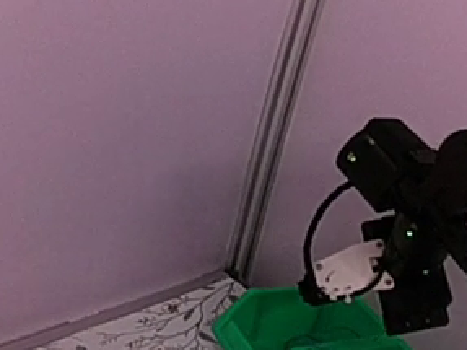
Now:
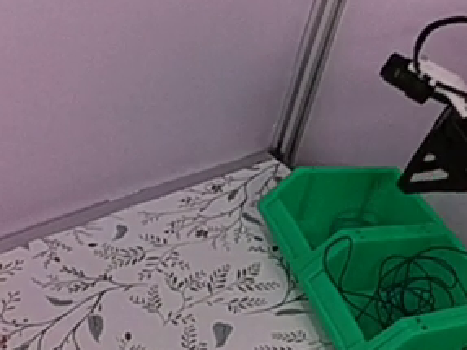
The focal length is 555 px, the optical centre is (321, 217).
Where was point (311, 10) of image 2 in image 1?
[257, 131]
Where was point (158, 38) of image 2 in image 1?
[110, 165]
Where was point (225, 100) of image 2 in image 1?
[178, 222]
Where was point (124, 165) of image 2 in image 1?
[82, 287]
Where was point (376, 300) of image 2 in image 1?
out of view
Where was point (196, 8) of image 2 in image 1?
[145, 135]
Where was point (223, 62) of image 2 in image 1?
[174, 186]
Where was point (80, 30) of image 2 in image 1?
[35, 158]
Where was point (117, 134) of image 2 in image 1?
[74, 258]
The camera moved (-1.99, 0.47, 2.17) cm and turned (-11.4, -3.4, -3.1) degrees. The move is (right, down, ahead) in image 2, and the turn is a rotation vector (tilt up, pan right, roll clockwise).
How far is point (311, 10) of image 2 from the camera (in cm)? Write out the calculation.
Same point in image 1: (257, 131)
Lens distortion: too large to triangulate
Depth by eye ~ 70.9 cm
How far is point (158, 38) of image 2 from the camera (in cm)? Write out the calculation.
Same point in image 1: (110, 165)
Lens distortion: too large to triangulate
Depth by eye ~ 54.4 cm
